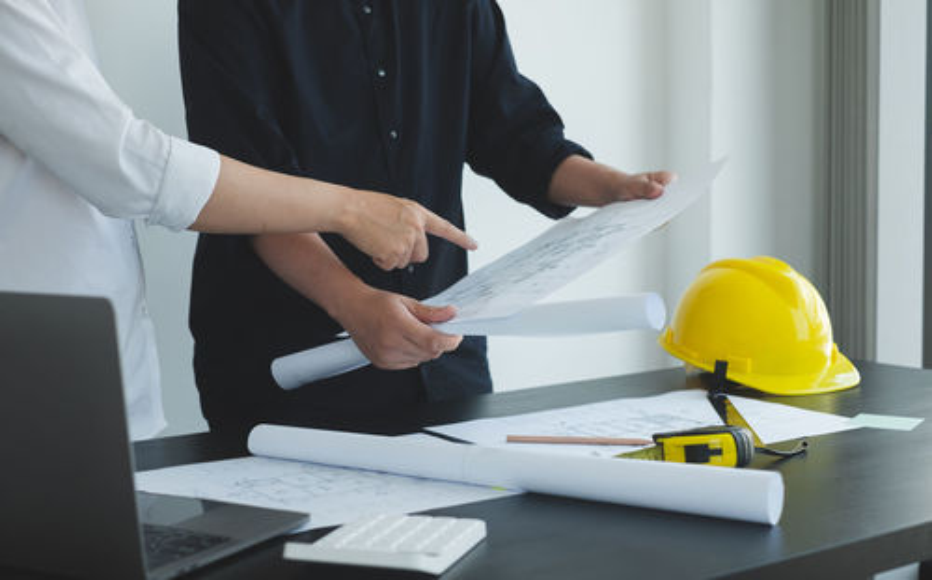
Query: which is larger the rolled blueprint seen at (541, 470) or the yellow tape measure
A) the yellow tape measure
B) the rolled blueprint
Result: B)
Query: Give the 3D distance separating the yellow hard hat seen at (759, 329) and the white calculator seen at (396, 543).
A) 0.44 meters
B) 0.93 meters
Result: B)
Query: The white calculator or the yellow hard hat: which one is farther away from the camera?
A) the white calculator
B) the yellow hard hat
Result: B)
